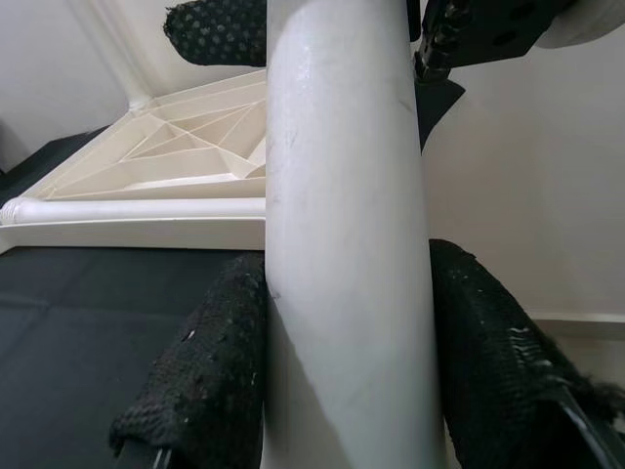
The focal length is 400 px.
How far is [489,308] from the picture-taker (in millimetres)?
66

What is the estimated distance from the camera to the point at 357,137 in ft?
0.265

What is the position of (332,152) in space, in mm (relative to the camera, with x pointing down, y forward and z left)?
(-16, 80, -3)

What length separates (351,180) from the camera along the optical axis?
7.8 centimetres

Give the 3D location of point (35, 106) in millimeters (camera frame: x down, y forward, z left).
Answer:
(-267, 849, 609)

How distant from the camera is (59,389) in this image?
10.52 inches

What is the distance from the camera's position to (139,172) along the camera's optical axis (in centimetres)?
49.5

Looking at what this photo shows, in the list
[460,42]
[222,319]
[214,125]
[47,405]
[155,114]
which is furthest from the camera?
[155,114]

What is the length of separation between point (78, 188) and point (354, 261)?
53.4 cm

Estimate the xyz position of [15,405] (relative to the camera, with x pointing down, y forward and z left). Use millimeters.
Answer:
(122, 271, 209)

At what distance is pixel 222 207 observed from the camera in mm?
323

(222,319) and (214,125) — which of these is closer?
(222,319)

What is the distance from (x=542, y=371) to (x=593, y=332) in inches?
40.02

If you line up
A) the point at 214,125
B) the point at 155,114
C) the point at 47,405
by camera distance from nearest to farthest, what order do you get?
the point at 47,405, the point at 214,125, the point at 155,114

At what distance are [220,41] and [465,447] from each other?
0.112 meters

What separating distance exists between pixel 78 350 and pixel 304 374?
0.944 ft

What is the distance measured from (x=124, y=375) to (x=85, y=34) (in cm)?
62.7

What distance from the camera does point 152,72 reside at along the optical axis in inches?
27.80

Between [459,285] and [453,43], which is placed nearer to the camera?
[459,285]

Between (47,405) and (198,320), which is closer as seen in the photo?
(198,320)

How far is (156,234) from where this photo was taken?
363 millimetres

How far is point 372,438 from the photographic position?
0.222 feet

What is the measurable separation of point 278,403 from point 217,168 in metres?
0.394
